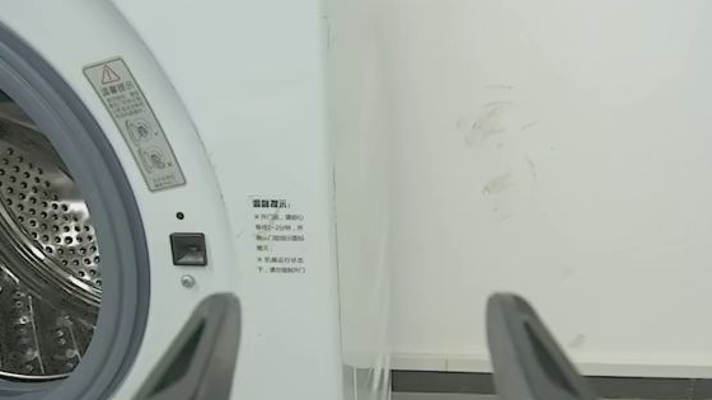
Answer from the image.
range to the spot at <661, 257> ... 96.6 cm
distance between the spot at <209, 332> and the spot at <56, 116> ... 34.5 cm
greater camera distance (the spot at <209, 332>, the spot at <440, 368>) ... The spot at <440, 368>
dist the spot at <440, 368> to the spot at <623, 233> ... 36.6 cm
camera depth of the spot at <520, 132> ... 94.8 cm
distance from camera to the spot at <623, 233> ... 96.4 cm
depth of the spot at <703, 106> ... 90.8 cm
the spot at <661, 257> distance from the spot at <703, 106> ... 22.8 cm
